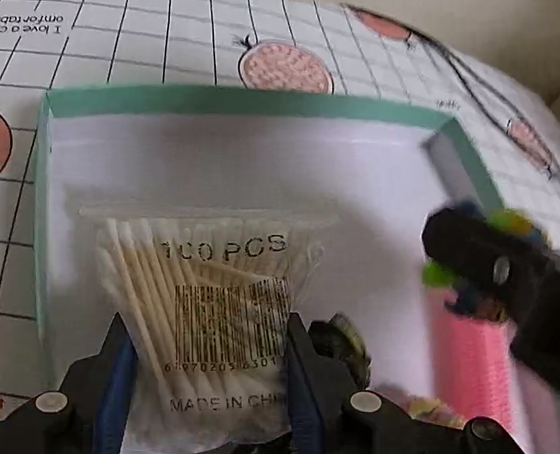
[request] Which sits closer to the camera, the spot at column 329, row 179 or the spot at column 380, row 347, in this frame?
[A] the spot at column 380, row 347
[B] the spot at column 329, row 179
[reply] A
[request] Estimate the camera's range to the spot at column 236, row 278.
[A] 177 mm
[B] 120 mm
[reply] B
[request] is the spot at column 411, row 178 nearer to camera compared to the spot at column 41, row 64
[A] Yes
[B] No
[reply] B
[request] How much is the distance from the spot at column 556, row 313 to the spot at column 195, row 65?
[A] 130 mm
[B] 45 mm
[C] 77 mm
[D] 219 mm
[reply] D
